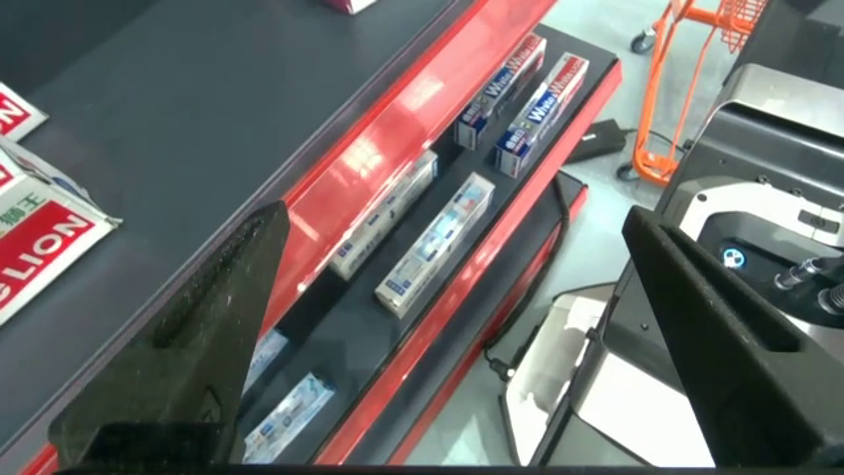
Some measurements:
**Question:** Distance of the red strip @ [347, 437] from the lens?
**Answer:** 56.8 cm

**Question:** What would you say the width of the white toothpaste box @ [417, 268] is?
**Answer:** 4.6 cm

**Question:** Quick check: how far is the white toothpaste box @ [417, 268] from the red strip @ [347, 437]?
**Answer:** 24.2 cm

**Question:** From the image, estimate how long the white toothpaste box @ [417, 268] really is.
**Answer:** 23.9 cm

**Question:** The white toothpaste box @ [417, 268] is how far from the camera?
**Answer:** 58.8 cm

